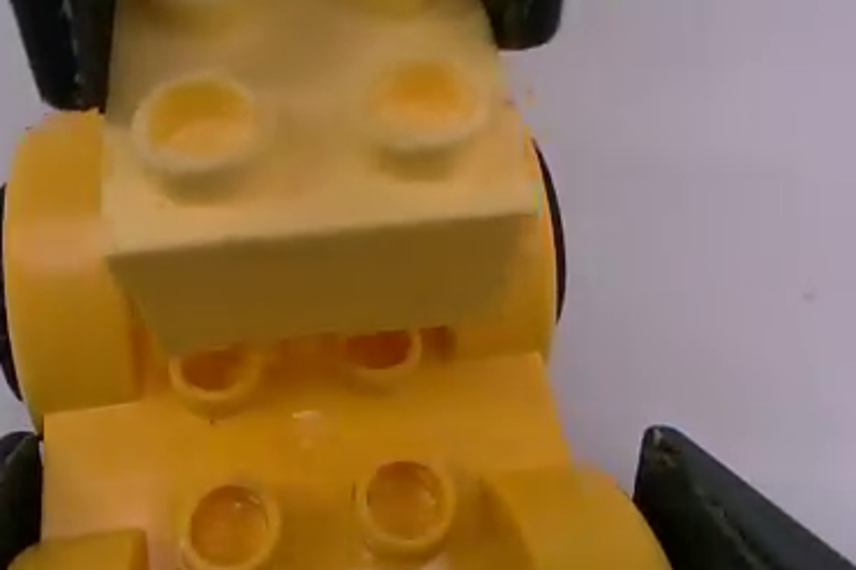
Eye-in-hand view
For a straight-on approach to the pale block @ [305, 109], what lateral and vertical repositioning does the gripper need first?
Go 0.1 in to the left and 1.8 in up.

